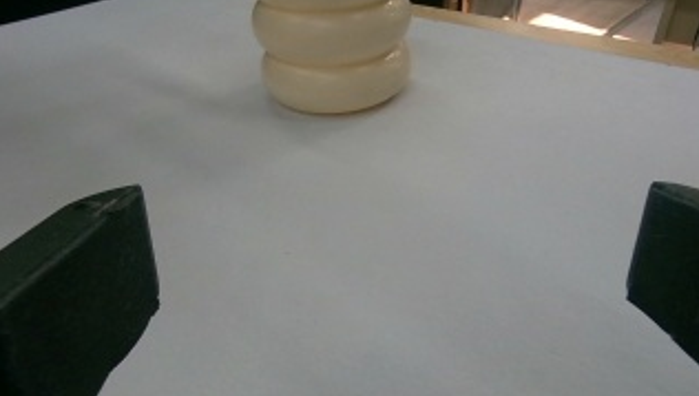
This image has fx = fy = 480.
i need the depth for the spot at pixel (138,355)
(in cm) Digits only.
17.3
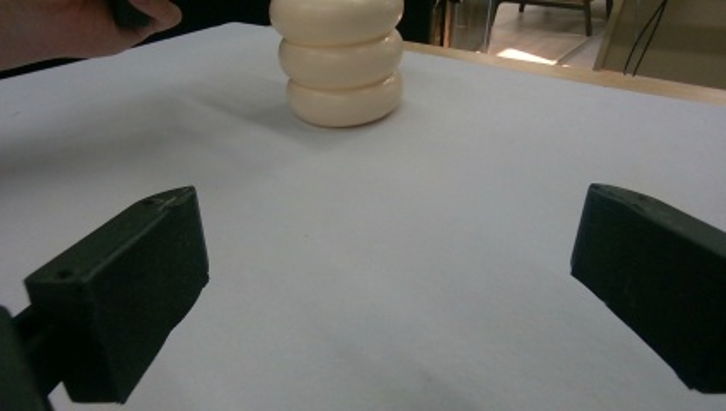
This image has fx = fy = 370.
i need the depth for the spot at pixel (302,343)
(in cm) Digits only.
15.7
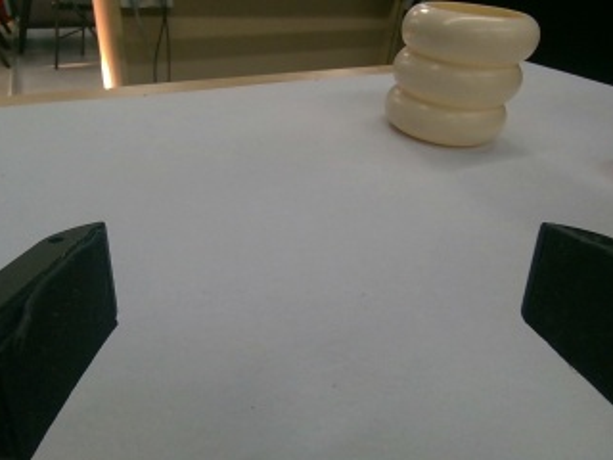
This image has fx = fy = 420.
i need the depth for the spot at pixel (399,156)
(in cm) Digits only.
34.0
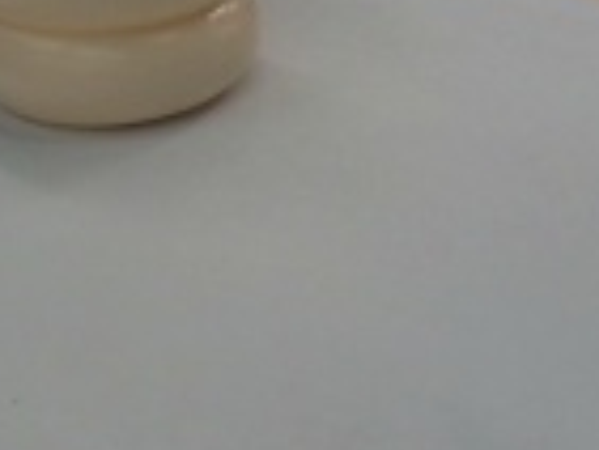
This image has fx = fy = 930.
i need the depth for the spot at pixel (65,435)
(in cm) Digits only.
18.8
